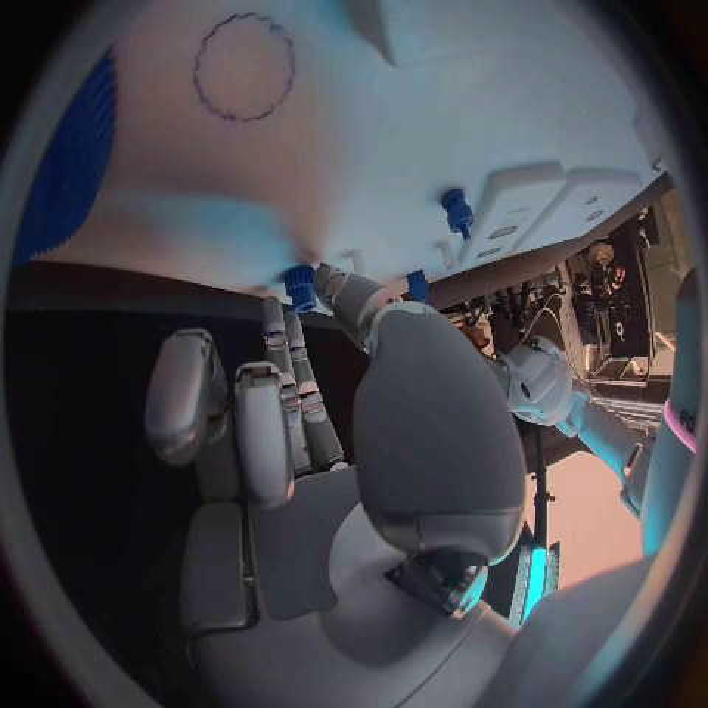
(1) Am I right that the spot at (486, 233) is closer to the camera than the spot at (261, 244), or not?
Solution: no
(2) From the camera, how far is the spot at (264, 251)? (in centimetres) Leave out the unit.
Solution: 9.1
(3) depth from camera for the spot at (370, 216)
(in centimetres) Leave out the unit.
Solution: 9.1
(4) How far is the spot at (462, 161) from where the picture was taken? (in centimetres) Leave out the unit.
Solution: 6.2
